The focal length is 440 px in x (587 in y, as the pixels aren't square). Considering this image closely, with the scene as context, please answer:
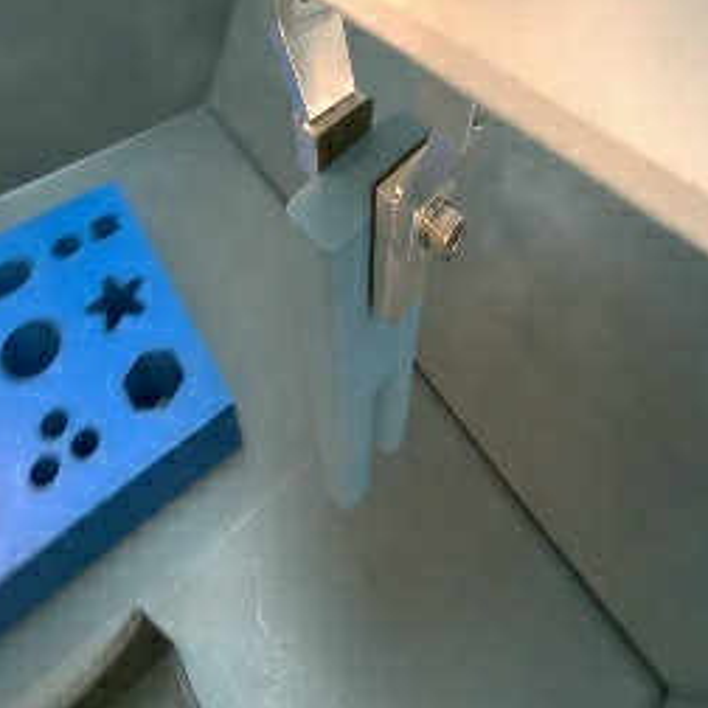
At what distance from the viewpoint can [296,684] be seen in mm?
286

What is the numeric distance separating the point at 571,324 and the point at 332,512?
210 mm

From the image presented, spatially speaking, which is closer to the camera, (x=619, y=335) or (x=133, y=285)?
(x=619, y=335)

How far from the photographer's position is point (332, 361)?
160 millimetres

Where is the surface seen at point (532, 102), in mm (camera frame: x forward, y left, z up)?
(72, -29, 31)

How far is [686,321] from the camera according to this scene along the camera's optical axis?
292mm

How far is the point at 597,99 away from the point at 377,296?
3.46 inches

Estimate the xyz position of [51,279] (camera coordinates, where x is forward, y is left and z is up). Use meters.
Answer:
(0.352, 0.249, 0.046)

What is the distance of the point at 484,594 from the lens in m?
0.321

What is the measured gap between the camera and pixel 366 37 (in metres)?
0.429

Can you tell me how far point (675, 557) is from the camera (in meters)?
0.295

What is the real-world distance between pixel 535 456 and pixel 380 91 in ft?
0.938

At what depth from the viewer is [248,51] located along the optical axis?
51.4 cm

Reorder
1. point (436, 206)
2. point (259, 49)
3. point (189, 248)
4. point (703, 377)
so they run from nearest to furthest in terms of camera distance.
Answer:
point (436, 206) < point (703, 377) < point (189, 248) < point (259, 49)

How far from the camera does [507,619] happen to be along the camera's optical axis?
31.5cm

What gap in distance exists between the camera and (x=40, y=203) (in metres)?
0.457

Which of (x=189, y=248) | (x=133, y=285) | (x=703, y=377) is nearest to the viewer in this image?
(x=703, y=377)

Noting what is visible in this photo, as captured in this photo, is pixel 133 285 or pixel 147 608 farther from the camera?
pixel 133 285

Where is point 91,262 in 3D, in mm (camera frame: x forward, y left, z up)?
(363, 222, 58)

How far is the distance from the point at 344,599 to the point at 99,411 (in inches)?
7.87

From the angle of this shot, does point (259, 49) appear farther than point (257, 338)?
Yes

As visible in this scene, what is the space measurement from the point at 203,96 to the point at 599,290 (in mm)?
487

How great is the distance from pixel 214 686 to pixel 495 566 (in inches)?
8.18
